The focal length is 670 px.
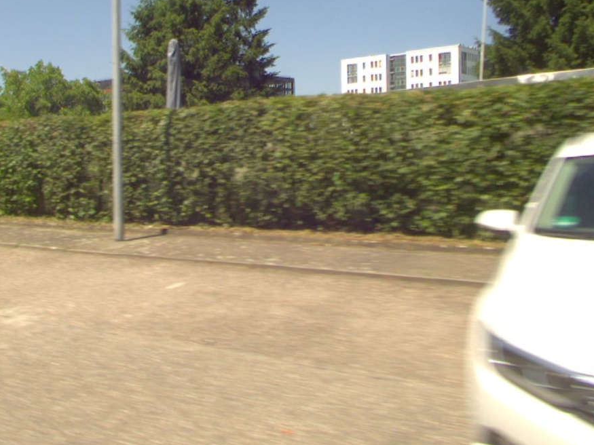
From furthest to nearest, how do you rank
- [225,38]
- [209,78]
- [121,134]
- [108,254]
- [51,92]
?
1. [51,92]
2. [225,38]
3. [209,78]
4. [121,134]
5. [108,254]

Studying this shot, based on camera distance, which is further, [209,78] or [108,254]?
[209,78]

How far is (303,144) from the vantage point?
9201mm

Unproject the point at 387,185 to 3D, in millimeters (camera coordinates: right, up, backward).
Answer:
(1178, 476, -8974)

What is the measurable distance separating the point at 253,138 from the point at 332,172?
1289mm

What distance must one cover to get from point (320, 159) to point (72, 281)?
3.88 m

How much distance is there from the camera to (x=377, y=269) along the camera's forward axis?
24.2 ft

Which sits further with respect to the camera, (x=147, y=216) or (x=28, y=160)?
(x=28, y=160)

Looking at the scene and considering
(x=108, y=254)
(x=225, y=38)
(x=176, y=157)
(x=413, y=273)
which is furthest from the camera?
(x=225, y=38)

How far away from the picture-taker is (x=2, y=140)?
12.1m

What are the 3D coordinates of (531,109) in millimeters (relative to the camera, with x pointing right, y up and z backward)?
(2683, 1266, -7995)

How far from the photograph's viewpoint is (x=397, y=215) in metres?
9.25

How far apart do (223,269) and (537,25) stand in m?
22.4

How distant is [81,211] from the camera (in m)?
11.3

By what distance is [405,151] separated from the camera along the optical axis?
8.68 meters

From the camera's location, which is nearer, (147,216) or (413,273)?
(413,273)

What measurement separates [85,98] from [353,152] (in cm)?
3950

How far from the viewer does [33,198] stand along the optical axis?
12.0 m

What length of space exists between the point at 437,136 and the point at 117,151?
14.5ft

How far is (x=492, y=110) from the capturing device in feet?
27.1

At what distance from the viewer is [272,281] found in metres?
7.12

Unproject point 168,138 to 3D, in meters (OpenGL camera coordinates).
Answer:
(-2.03, 1.27, -10.26)

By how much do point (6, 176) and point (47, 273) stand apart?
17.9 feet
